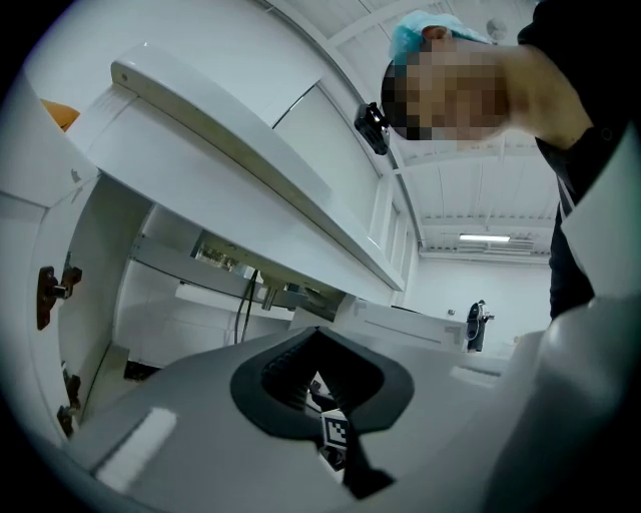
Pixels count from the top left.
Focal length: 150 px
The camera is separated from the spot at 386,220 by 1.91 meters.
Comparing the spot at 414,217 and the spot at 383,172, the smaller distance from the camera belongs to the spot at 383,172.
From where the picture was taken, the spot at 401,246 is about 2.71 meters away.
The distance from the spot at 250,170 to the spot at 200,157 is 0.06 meters.
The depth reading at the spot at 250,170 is 0.17 meters.
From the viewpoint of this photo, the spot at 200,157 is 0.13 meters away.
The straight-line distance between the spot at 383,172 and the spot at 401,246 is 1.42 meters.
